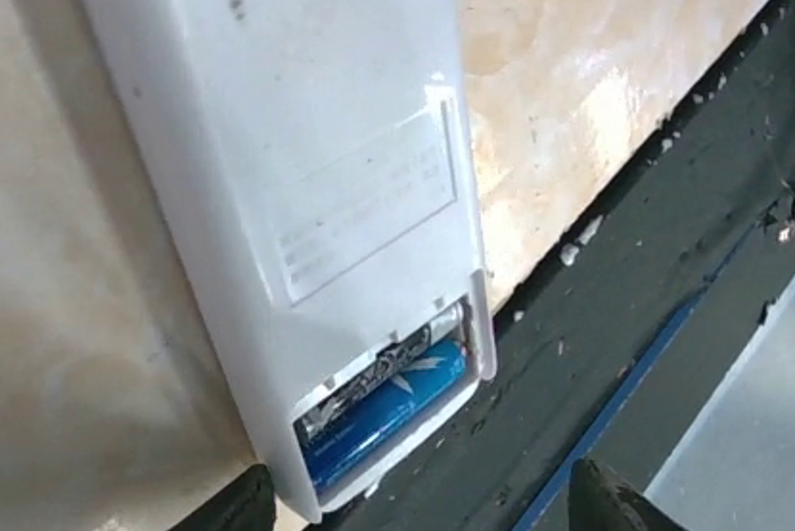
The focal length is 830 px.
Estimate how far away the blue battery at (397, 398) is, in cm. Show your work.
True size ≈ 3.9 cm
Edges: (309, 472), (460, 347)
Size in pixels = √((460 − 309)² + (472 − 347)²) = 196 px
Depth = focal length × true size ÷ size in pixels = 830 × 3.9 ÷ 196 = 16.5 cm
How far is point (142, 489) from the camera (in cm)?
14.0
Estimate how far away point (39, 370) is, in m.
0.119
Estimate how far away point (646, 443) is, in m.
0.278
